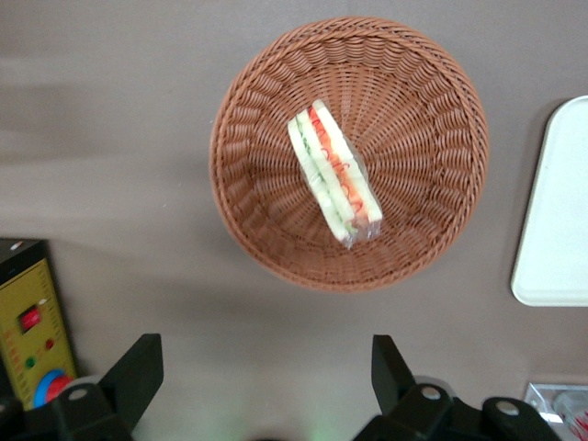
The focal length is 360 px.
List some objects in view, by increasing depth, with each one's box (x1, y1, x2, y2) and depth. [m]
1. wrapped sandwich: [288, 100, 382, 248]; 0.340 m
2. brown wicker basket: [210, 17, 488, 292]; 0.392 m
3. white plastic tray: [512, 96, 588, 306]; 0.464 m
4. yellow control box: [0, 240, 76, 410]; 0.467 m

